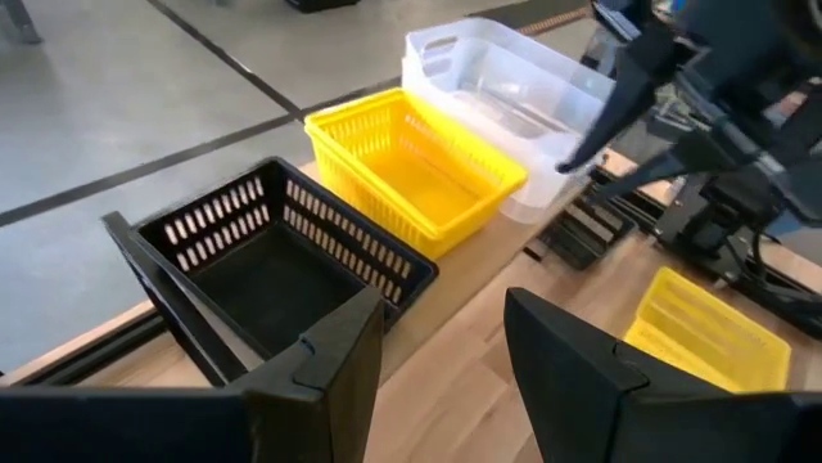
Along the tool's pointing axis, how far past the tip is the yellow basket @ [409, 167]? 32.5 cm along the approach axis.
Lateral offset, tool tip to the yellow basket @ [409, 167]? Best guess: 1.6 cm to the left.
